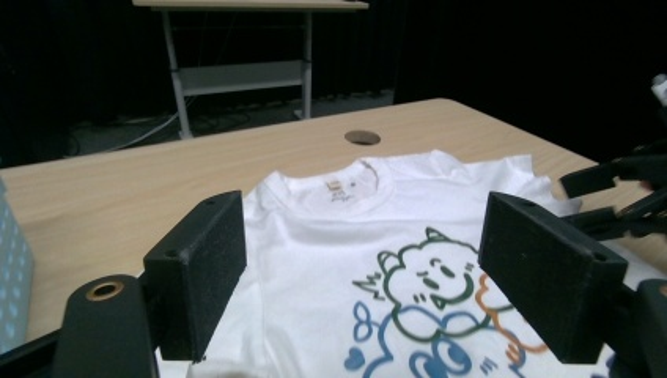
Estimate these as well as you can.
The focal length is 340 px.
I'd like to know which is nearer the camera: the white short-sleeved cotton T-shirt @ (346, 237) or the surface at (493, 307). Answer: The surface at (493, 307).
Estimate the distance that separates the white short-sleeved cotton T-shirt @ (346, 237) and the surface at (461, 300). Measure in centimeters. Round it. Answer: 10 cm.
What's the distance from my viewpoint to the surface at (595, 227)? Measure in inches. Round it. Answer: 10 in.
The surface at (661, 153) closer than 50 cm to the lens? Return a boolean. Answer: True
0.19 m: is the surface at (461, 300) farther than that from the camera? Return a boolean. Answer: True
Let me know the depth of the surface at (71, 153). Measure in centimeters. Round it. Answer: 175 cm.
